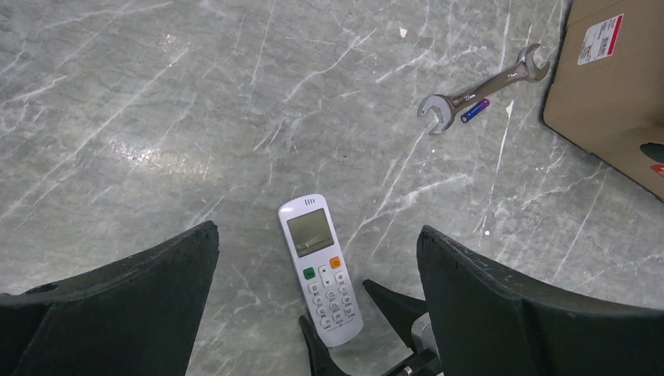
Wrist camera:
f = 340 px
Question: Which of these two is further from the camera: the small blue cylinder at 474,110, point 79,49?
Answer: the small blue cylinder at 474,110

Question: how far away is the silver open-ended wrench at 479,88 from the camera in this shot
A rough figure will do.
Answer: about 0.41m

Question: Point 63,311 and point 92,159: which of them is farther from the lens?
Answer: point 92,159

